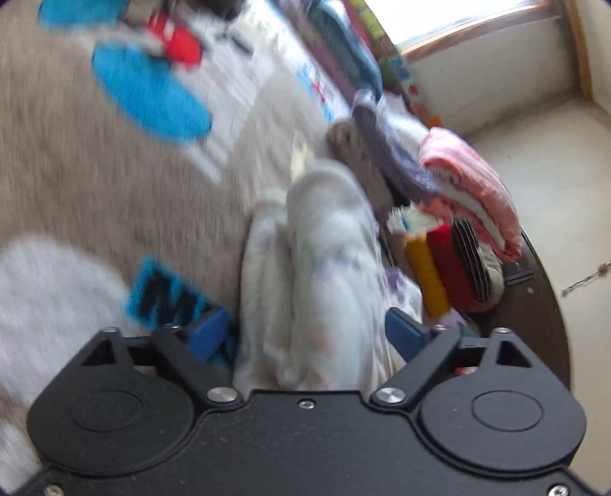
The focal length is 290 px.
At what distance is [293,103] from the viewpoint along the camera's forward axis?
42.2cm

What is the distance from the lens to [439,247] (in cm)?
55.6

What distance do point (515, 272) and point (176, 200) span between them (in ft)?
4.591

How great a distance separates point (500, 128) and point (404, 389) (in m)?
2.282

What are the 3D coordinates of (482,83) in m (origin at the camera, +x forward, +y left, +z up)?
(1.442, -1.209, 1.124)

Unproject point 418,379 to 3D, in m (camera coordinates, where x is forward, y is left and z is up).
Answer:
(0.066, -0.029, -0.035)

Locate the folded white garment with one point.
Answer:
[325,267]

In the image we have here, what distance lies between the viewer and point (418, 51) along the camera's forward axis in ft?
4.460

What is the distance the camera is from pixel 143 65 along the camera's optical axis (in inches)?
6.10

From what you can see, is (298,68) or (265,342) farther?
(298,68)

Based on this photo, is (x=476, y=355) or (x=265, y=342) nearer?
(x=476, y=355)

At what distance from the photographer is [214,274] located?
0.529ft

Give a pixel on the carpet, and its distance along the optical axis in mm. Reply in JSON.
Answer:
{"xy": [96, 191], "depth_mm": 108}

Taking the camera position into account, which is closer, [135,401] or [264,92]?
[135,401]

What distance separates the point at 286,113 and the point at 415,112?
5.302 ft

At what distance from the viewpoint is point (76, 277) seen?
0.288 ft

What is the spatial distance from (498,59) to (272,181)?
2.059 meters

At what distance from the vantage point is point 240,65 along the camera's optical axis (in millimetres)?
303

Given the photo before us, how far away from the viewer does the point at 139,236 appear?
124 millimetres
